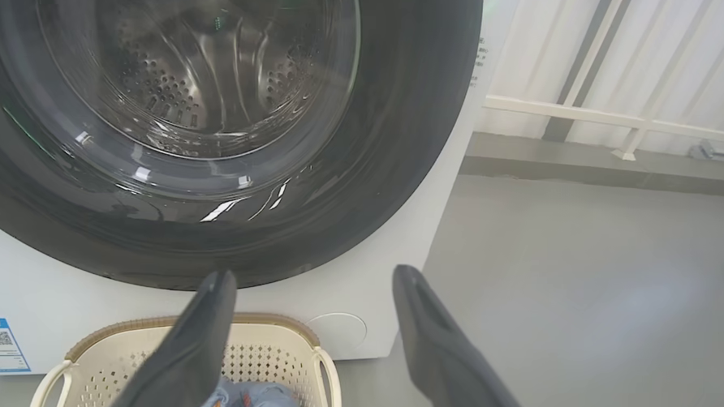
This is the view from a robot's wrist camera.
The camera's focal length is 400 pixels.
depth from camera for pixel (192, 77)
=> 0.39 m
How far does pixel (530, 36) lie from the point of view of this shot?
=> 1.38 m
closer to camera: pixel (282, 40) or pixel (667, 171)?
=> pixel (282, 40)
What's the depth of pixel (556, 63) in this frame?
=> 1.45 m
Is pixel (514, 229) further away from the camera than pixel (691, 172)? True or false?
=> false
